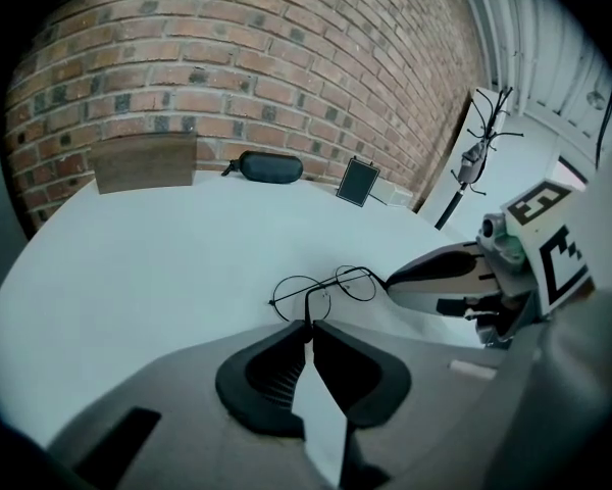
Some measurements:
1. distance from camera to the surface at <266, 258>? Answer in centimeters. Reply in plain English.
Along the camera's viewing axis, the surface at <266, 258> is 17.6cm out.
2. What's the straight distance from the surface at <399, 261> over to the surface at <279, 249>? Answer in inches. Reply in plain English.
A straight line from the surface at <399, 261> to the surface at <279, 249> would be 8.8in long.
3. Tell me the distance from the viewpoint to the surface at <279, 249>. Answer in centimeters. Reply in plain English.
The surface at <279, 249> appears at a camera distance of 19.5cm.
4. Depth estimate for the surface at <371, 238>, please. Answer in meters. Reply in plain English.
The range from the camera to the surface at <371, 238> is 0.300m.
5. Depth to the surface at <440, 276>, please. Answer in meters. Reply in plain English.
The surface at <440, 276> lies at roughly 0.112m from the camera.
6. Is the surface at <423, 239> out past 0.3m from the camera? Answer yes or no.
yes
